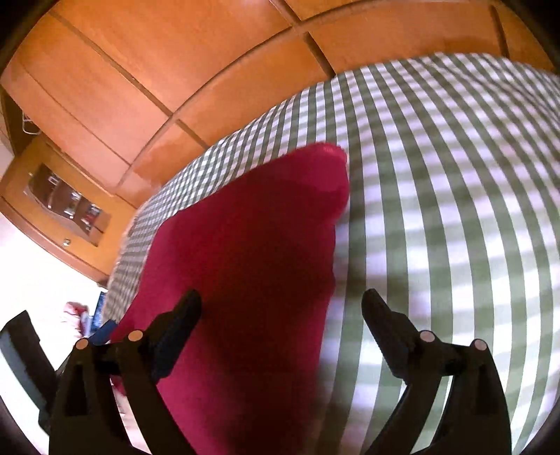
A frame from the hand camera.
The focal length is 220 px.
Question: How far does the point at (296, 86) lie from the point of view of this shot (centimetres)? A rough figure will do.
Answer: ~36 centimetres

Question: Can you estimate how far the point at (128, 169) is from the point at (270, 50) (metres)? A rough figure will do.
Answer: ~0.72 metres

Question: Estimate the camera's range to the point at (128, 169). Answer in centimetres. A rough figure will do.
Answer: ~69 centimetres

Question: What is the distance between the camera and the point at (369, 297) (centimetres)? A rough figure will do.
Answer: ~10 centimetres

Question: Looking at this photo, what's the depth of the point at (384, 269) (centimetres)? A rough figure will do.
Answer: ~13 centimetres

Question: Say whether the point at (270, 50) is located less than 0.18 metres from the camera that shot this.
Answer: No

